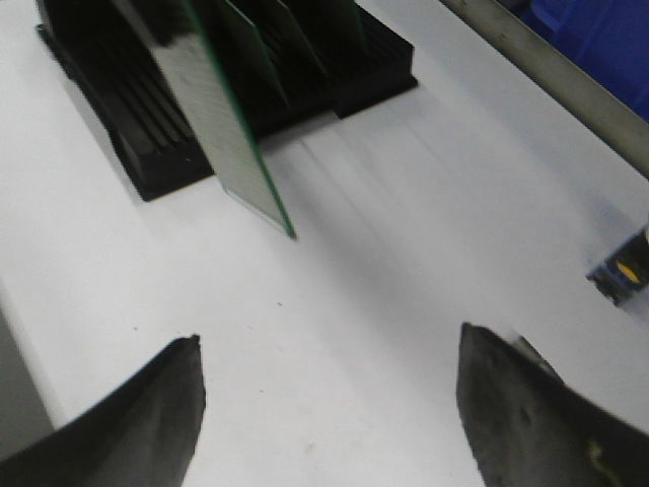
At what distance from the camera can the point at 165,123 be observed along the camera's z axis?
35.0 centimetres

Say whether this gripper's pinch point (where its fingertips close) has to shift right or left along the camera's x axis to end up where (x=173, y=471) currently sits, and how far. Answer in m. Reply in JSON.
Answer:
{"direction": "left", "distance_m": 0.031}

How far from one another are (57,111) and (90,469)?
389 millimetres

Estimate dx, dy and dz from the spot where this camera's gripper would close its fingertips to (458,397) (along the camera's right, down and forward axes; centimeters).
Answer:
(3.0, 0.7, 0.1)

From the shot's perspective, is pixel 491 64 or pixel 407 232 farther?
pixel 491 64

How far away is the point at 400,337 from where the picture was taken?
32.9cm

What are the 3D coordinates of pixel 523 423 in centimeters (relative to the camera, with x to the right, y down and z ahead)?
(3.3, 3.2, 8.4)

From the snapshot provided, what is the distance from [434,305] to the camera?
344 mm

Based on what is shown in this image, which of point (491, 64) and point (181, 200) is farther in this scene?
point (491, 64)

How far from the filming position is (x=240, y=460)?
0.909 ft

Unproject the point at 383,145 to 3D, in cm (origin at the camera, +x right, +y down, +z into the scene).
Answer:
(4.6, -7.3, 41.6)

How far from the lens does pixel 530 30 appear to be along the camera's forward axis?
46.2cm

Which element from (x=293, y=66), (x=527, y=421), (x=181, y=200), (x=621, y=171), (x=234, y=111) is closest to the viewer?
(x=527, y=421)

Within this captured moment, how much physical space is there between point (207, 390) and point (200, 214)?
12.5 centimetres

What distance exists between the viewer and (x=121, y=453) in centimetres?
7.5

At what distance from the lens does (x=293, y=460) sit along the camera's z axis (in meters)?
0.281

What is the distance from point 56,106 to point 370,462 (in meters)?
0.347

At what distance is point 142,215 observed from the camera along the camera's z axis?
1.147ft

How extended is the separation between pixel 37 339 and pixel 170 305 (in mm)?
76

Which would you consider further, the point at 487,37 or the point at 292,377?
the point at 487,37

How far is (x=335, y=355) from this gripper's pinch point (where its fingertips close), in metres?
0.204

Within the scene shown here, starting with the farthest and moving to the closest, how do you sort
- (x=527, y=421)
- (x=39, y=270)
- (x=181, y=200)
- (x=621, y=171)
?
(x=621, y=171)
(x=181, y=200)
(x=39, y=270)
(x=527, y=421)

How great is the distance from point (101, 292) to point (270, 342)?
111 mm

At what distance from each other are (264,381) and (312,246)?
10.1 cm

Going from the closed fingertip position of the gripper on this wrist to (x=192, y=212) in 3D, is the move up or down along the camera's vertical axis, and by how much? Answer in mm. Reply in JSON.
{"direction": "up", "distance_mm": 46}

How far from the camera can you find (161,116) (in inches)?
13.99

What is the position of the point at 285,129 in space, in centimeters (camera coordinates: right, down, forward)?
(-3.5, -8.4, 40.3)
